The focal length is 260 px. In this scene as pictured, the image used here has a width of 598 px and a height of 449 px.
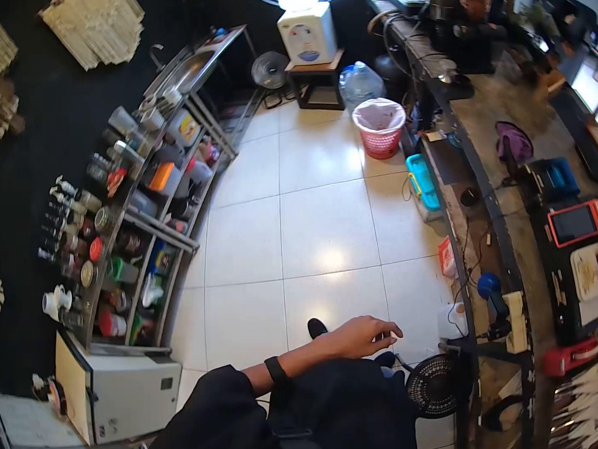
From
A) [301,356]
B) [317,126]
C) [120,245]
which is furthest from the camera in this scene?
[317,126]

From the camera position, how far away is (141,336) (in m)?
1.585

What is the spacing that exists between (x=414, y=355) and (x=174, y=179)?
1.886 m

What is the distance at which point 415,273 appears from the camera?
1444 mm

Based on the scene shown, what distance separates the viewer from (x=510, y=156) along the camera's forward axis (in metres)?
0.541

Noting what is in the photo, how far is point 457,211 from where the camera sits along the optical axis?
1.012 meters

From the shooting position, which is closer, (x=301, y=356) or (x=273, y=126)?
(x=301, y=356)

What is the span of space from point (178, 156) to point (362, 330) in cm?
176.4

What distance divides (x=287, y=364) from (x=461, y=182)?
3.696 feet

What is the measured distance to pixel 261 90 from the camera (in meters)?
2.427

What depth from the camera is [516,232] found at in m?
0.495

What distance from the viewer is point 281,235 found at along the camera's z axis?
1800mm

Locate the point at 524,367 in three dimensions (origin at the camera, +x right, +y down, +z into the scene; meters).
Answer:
(0.576, 0.378, 0.405)

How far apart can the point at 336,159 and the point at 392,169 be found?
48.3 centimetres

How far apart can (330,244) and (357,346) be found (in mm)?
1253

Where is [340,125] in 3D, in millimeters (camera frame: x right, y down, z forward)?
(331, -826, 2040)

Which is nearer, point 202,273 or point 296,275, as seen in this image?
point 296,275

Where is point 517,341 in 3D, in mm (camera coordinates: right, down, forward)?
(530, 292, 421)

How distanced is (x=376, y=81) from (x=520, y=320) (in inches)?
66.43

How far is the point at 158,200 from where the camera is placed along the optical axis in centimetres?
156.9

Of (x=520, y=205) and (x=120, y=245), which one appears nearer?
(x=520, y=205)

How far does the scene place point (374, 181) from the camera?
1.721 metres

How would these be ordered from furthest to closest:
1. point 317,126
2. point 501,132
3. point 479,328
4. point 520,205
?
point 317,126, point 479,328, point 501,132, point 520,205
